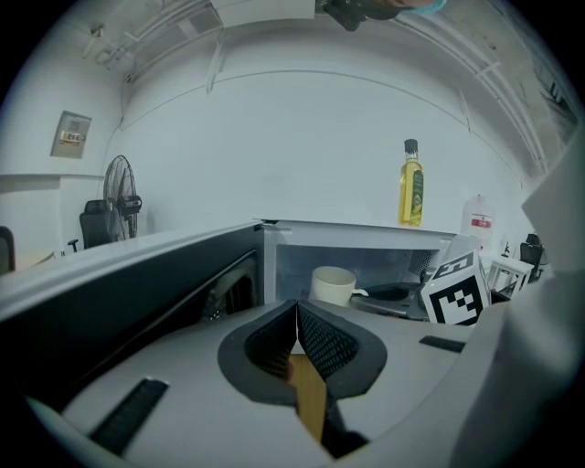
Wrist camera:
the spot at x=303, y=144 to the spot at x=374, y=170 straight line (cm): 22.6
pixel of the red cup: not in the image
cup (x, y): x=335, y=286
